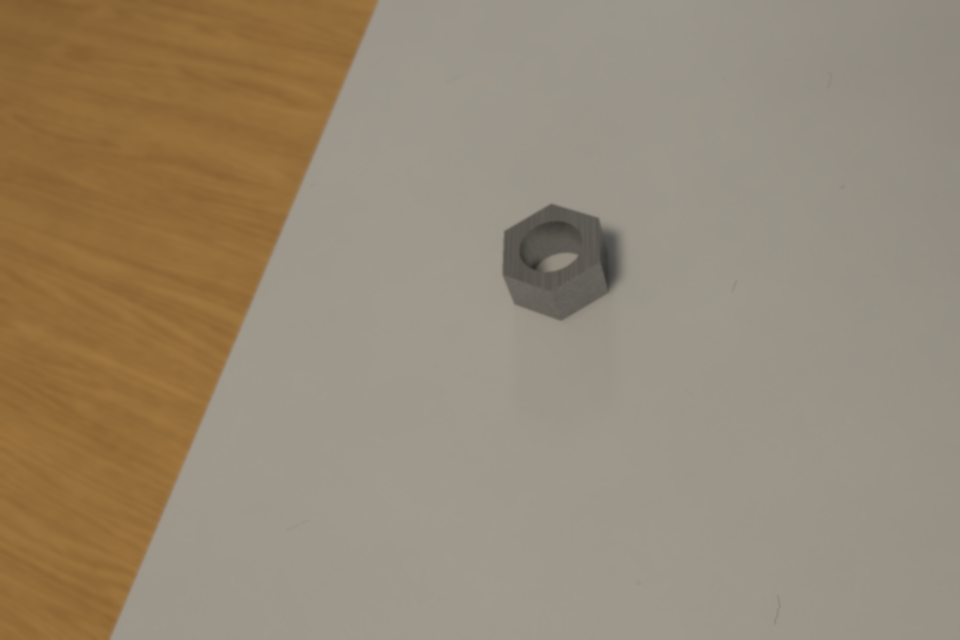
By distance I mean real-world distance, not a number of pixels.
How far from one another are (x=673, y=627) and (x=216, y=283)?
0.505 metres

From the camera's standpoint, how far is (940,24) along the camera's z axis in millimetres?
239

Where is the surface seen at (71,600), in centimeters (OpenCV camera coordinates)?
(-19.9, 13.7, 54.4)

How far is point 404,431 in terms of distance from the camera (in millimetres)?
215

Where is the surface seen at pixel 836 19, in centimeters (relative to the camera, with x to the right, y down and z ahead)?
(7.9, -6.7, 24.8)

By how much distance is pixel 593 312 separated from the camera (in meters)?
0.219

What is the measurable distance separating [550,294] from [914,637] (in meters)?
0.086

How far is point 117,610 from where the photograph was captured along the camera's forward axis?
534 millimetres

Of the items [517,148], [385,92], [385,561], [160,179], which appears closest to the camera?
[385,561]

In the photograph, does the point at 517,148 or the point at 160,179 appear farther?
the point at 160,179

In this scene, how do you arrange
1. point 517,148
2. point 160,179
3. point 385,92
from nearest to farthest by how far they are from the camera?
point 517,148 < point 385,92 < point 160,179

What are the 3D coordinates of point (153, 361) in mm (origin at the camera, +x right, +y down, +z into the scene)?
(-182, 23, 622)

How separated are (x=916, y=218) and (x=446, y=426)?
0.320 ft

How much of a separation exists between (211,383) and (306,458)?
400 millimetres

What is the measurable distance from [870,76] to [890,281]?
54 millimetres

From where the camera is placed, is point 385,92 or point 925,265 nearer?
point 925,265

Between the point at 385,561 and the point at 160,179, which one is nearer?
the point at 385,561

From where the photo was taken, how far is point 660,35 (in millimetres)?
261

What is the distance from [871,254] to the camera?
0.210 meters

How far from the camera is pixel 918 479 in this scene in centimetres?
18.3

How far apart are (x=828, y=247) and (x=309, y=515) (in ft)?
0.364

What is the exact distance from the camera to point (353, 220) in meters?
0.252

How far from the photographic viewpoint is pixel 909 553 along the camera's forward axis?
176 millimetres
